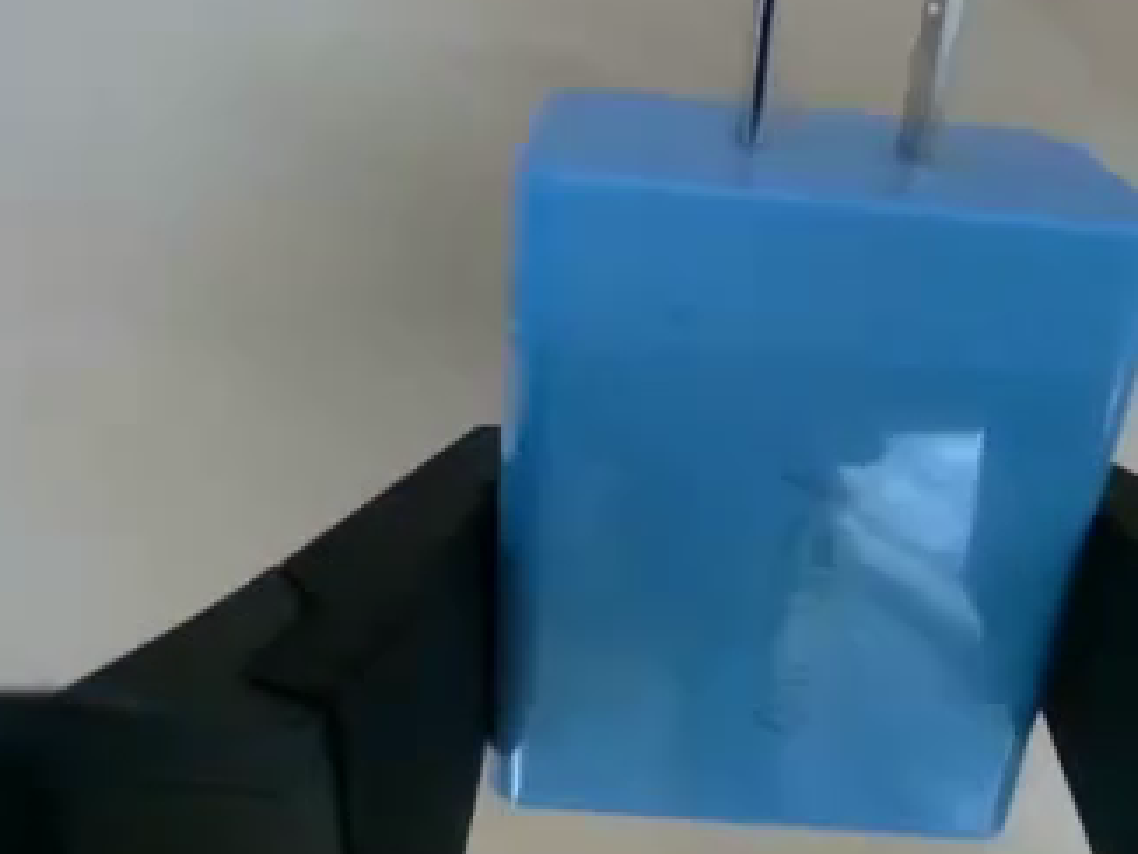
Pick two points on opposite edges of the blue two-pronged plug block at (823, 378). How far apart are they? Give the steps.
Physical span ≈ 4.3 cm
Edges: (513, 357), (1128, 400)
Apparent span = √((1128 - 513)² + (400 - 357)²) = 617 px
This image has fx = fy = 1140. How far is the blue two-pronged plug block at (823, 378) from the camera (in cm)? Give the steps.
Depth = focal length · physical span / apparent span = 1140 · 4.3 / 617 = 7.9 cm
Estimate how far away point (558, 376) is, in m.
0.078
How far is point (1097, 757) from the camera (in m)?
0.085
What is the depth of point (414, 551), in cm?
7.7
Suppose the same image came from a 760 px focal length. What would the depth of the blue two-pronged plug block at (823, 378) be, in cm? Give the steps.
Depth = focal length · physical span / apparent span = 760 · 4.3 / 617 = 5.3 cm
